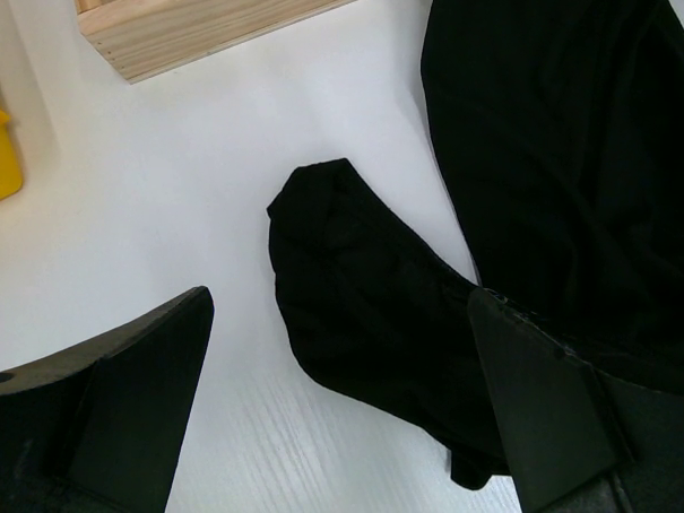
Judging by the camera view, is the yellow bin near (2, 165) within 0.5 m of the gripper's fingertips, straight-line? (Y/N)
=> Y
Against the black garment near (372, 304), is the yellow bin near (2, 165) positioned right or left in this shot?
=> left
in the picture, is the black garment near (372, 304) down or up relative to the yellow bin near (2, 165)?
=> down
